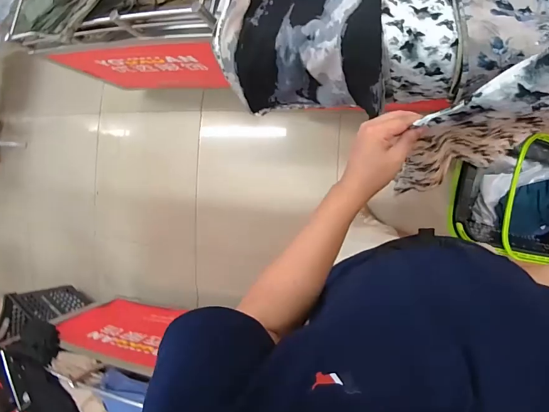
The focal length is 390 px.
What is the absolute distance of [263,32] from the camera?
0.690 meters

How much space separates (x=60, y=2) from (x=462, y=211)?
4.016 feet

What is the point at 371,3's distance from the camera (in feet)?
1.985

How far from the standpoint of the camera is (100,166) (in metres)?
1.898

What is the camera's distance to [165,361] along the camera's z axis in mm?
328

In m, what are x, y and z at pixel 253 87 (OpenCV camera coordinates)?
(-0.048, -0.239, 0.770)

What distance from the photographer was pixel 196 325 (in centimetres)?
35.7

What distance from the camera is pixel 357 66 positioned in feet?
2.130

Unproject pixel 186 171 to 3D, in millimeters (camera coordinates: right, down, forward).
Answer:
(-403, -148, 1727)

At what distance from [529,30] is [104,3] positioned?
0.997 m

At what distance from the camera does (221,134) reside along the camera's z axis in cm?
168.4

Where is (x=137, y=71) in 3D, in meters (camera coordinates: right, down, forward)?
(-0.494, -0.437, 1.225)

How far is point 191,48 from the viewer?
1070 millimetres

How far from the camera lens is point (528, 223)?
3.986 feet
